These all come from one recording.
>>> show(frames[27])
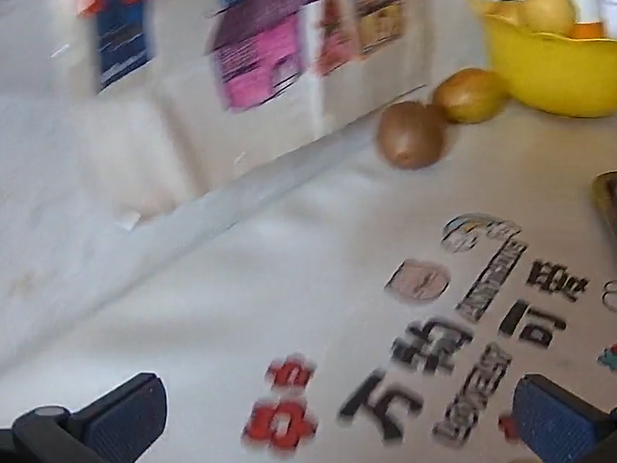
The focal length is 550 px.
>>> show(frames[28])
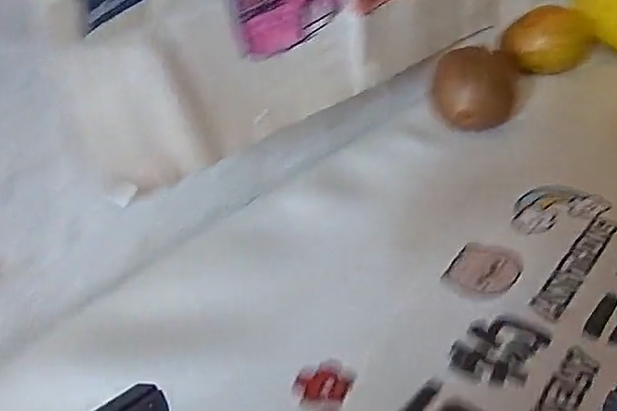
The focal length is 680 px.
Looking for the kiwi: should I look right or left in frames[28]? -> Right.
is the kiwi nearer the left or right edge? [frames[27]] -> Right.
